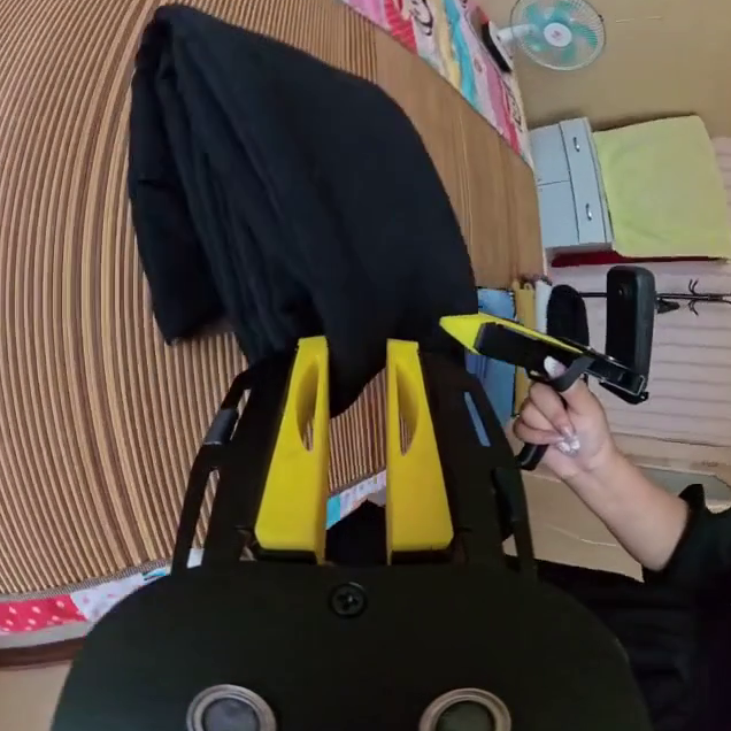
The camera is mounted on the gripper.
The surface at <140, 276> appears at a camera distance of 23.2 cm.
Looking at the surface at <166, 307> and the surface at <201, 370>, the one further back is the surface at <201, 370>.
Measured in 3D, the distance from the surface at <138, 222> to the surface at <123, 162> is 6.9 cm.
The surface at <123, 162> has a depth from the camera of 20.2 cm.
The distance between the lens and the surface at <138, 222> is 21.0 cm.
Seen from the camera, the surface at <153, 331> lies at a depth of 24.6 cm.
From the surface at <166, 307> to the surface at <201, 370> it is 6.9 cm.
